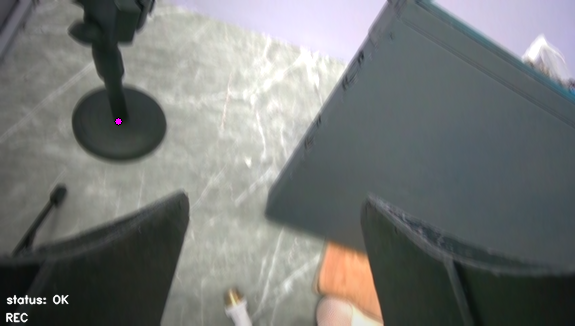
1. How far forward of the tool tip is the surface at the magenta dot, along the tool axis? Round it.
It's 8 inches.
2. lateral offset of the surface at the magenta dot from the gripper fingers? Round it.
8 inches to the left, roughly.
